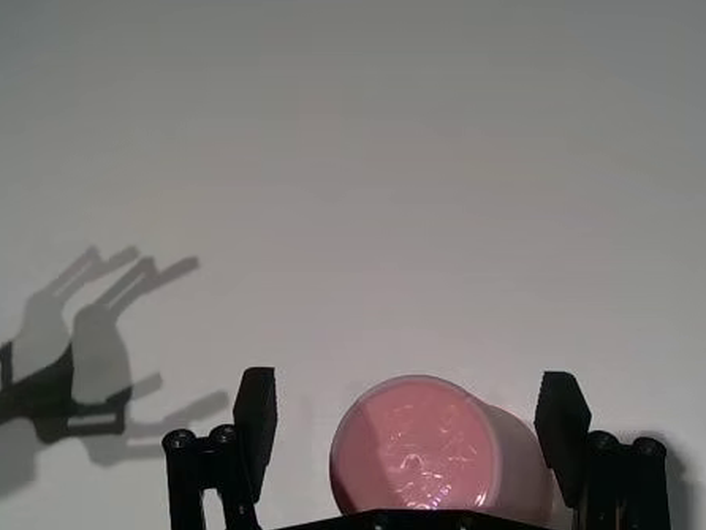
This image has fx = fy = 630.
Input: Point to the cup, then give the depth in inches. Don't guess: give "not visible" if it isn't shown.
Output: (420, 454), 7.0 inches
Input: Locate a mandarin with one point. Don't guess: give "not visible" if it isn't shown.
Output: not visible
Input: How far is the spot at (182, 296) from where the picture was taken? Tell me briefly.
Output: In camera coordinates, the spot at (182, 296) has a depth of 13.3 inches.
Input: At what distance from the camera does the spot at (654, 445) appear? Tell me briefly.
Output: From the viewpoint of this photo, the spot at (654, 445) is 5.6 inches away.
